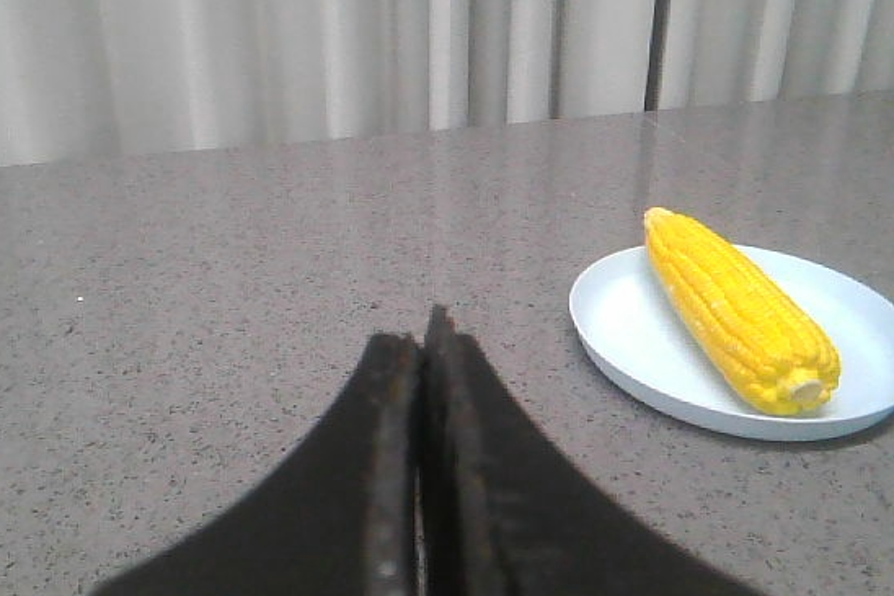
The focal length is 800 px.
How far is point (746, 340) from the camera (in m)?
0.40
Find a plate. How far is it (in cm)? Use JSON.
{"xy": [632, 333], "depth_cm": 46.3}
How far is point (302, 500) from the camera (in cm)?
7.4
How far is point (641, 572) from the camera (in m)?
0.06
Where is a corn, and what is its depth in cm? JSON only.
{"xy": [774, 355], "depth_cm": 38.1}
